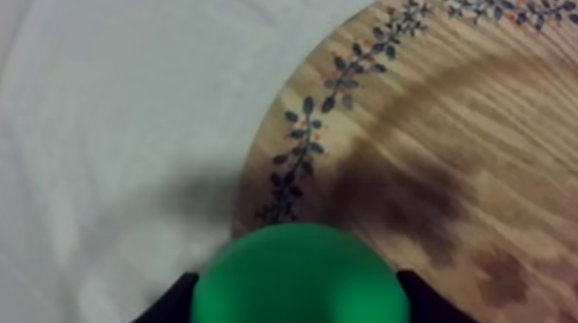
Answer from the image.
Where along the depth axis is the surface at (200,188), counting from the camera?
=> Roughly 242 mm from the viewpoint.
How far is the surface at (485,175) from where the picture was taken?
=> About 199 mm from the camera.
How far into the scene is the surface at (54,287), counting from the camera?
=> 281 mm, roughly.
